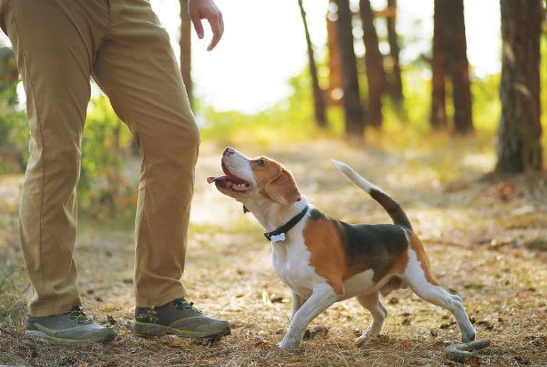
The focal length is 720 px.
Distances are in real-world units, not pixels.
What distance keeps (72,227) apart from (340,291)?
1.42m

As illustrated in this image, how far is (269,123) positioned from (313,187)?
17555 millimetres

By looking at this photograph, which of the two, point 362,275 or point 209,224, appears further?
point 209,224

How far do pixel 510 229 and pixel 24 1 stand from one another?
5285mm

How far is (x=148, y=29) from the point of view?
380cm

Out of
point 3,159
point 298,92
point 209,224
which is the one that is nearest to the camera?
point 209,224

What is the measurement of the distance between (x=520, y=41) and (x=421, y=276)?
19.8 feet

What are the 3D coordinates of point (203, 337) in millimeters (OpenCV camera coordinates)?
(-379, 830, 3925)

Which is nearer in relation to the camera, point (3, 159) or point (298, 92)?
point (3, 159)

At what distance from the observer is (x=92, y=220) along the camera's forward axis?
853 centimetres

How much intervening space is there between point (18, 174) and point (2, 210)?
13.6ft

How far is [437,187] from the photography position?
10.3 m

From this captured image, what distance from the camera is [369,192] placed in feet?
14.4

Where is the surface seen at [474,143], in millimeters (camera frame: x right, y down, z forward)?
(3876, -772, 13885)

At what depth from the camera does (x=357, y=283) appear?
12.8 feet

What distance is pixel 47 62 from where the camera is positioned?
11.7 ft

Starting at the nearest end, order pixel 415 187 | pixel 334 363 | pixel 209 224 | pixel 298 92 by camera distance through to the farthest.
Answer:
1. pixel 334 363
2. pixel 209 224
3. pixel 415 187
4. pixel 298 92

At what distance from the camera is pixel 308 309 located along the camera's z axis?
3.70 metres

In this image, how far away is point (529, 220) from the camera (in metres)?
7.34

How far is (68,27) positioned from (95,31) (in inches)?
5.9

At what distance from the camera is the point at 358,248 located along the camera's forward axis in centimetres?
392

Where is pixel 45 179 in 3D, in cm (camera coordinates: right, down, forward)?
(-114, -2, 364)

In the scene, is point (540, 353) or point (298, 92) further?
point (298, 92)
